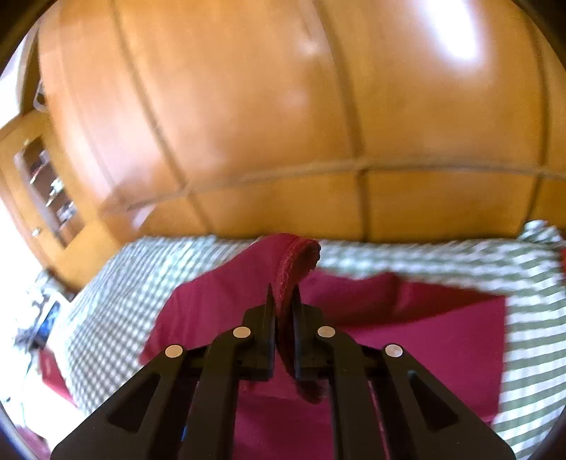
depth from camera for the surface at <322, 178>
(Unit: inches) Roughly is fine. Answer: The camera is 15 in from the surface at <322, 178>.
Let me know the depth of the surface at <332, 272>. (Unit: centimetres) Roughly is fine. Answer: Maybe 32 cm.
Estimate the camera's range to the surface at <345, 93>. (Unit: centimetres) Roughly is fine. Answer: It's roughly 27 cm from the lens.
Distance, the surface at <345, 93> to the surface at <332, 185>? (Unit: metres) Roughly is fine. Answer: Just about 0.16 m.
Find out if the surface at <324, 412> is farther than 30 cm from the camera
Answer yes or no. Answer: No.
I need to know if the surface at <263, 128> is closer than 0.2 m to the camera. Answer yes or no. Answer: No.
